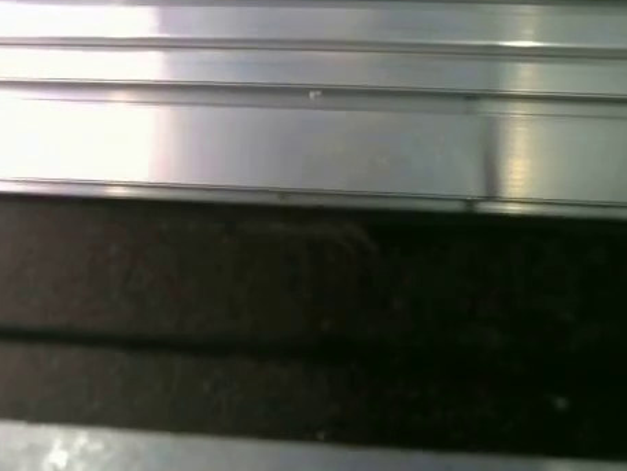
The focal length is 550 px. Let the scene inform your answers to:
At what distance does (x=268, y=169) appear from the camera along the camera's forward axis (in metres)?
0.218

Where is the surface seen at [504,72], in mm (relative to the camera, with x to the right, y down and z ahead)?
(71, -61, 204)

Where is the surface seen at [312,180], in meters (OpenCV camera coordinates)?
(-0.001, -0.022, 0.216)

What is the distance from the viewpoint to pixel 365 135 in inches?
8.45

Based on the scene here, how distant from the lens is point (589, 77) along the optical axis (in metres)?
0.203

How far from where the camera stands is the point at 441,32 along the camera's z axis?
20.4cm

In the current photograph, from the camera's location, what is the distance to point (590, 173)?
0.701 feet

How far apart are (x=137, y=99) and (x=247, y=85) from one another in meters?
0.047

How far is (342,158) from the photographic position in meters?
0.215

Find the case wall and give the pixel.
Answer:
(280, 309)

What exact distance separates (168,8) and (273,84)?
0.051 metres

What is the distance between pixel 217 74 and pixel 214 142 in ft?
0.088

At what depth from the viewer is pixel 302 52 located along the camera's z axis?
207mm

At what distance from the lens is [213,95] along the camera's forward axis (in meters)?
0.215

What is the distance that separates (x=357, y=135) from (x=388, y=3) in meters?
0.051
